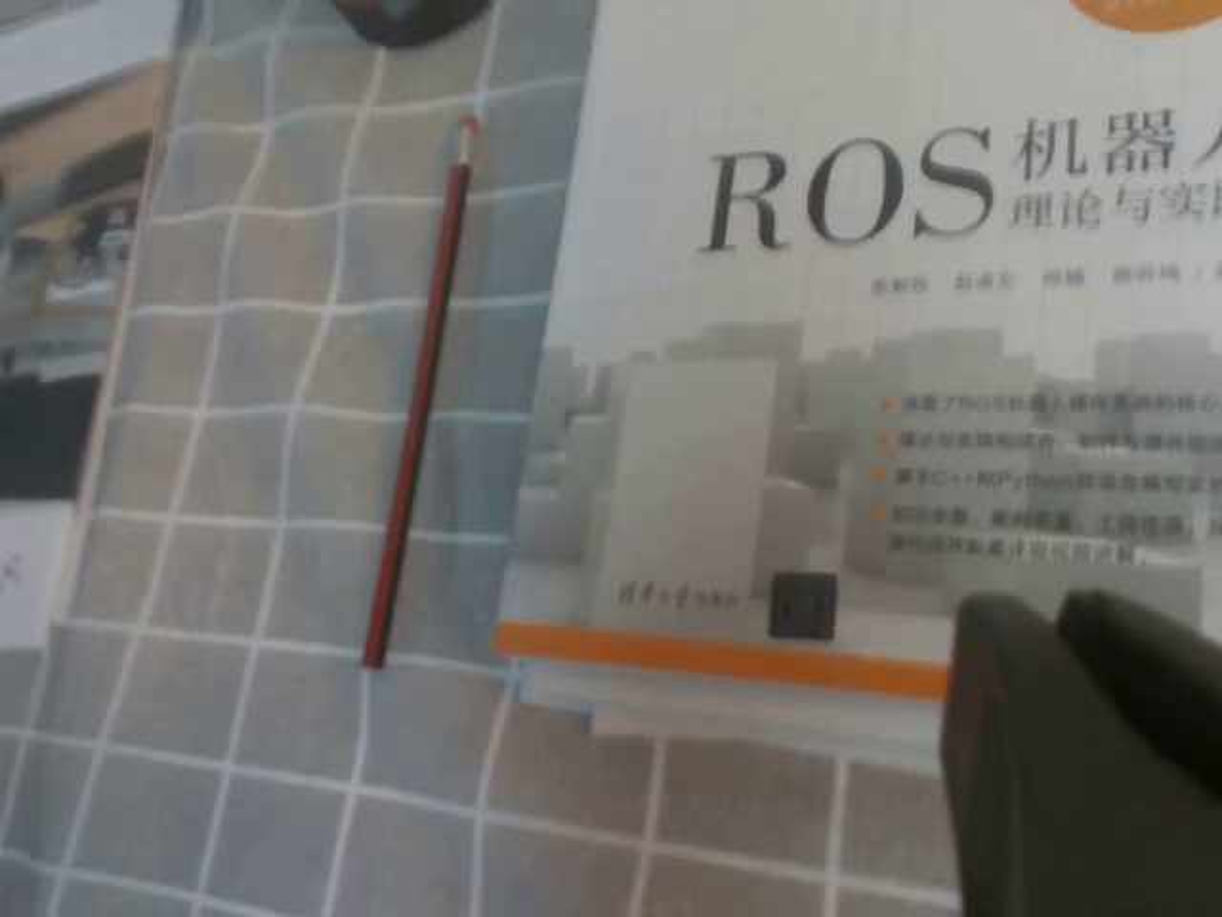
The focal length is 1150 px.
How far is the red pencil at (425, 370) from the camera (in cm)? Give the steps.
True size ≈ 19.0 cm
Endpoints: (372, 668), (472, 115)
Apparent size = √((472 - 372)² + (668 - 115)²) = 562 px
Distance from the camera = focal length × true size / apparent size = 1150 × 19.0 / 562 = 38.9 cm
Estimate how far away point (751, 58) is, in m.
0.309
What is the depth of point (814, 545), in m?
0.262
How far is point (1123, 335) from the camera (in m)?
0.248
